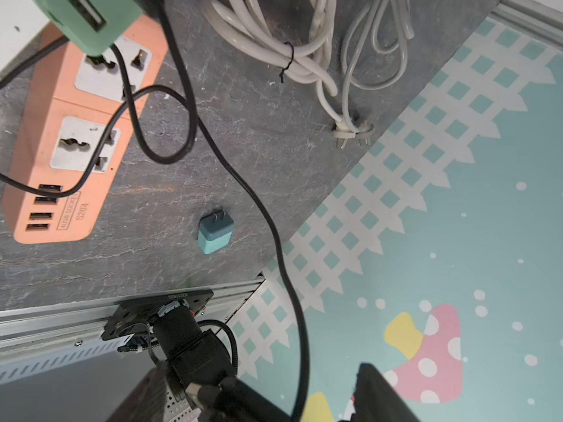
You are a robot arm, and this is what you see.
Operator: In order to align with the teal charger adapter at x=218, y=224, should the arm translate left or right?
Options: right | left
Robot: left
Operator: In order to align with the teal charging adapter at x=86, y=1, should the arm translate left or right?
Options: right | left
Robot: left
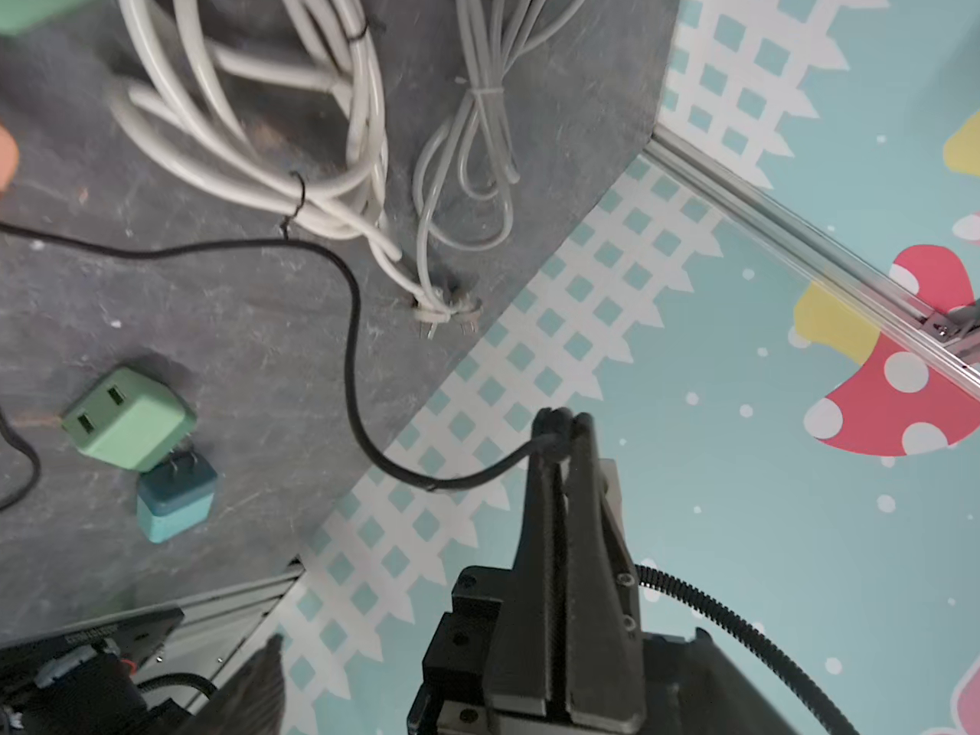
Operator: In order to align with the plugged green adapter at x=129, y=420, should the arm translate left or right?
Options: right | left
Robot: left
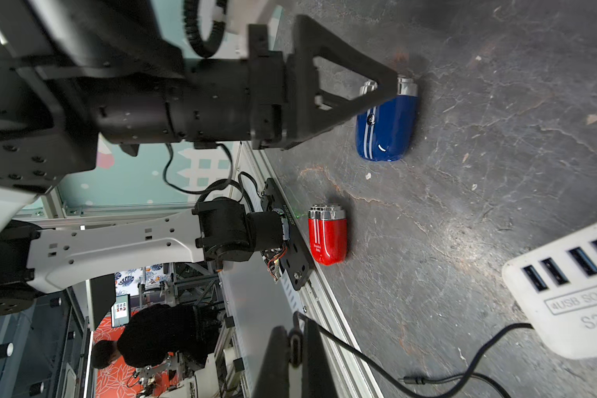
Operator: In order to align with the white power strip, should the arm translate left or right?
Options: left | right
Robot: right
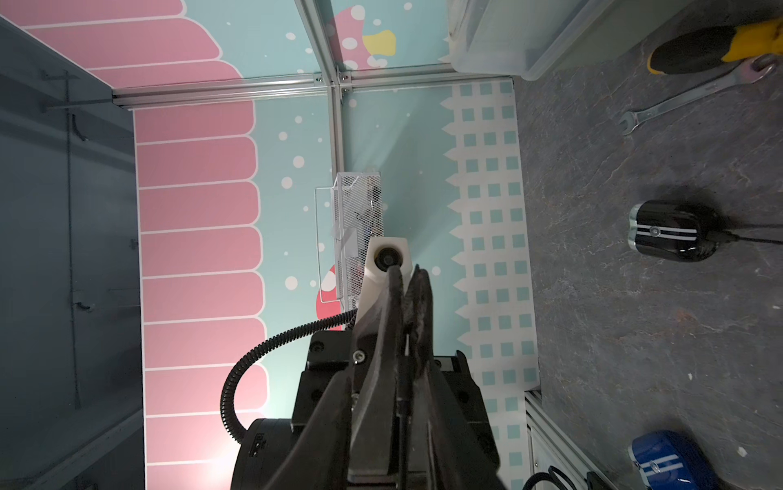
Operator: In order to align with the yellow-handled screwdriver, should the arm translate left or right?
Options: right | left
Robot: right
